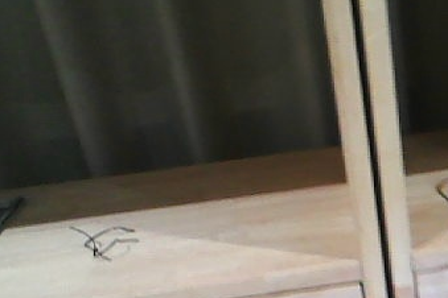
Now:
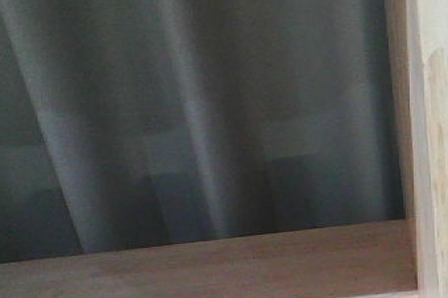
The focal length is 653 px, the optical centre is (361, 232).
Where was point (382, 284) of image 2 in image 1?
[321, 181]
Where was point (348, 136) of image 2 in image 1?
[296, 89]
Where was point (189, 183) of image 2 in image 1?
[174, 128]
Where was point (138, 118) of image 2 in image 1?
[134, 75]
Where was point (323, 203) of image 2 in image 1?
[278, 142]
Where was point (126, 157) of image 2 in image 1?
[125, 107]
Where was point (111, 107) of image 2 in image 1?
[114, 67]
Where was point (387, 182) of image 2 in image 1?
[327, 124]
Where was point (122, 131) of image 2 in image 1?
[122, 86]
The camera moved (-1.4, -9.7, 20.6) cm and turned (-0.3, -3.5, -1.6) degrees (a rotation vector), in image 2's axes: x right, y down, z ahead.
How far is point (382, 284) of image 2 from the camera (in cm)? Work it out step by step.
Match in image 1: (321, 181)
Lens distortion: small
Without the rotation = (321, 181) rotated by (0.3, 3.5, 1.6) degrees = (362, 177)
Parallax in y = 177 - 284 = -107 px
Pixels from centre = 177 - 232 = -55 px
Depth = (focal length × move down - pixels from centre × move ahead) / parallax = (653 × (-9.7) - (-55) × 20.6) / (-107) = (-6334.1 - (-1133)) / (-107) = -5201.1 / (-107) = 48.6 cm
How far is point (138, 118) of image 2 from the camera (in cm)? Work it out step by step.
Match in image 1: (134, 75)
Lens distortion: small
Without the rotation = (134, 75) rotated by (0.3, 3.5, 1.6) degrees = (182, 69)
Parallax in y = 69 - 118 = -49 px
Pixels from centre = 69 - 232 = -163 px
Depth = (focal length × move down - pixels from centre × move ahead) / parallax = (653 × (-9.7) - (-163) × 20.6) / (-49) = (-6334.1 - (-3357.8)) / (-49) = -2976.3 / (-49) = 60.7 cm
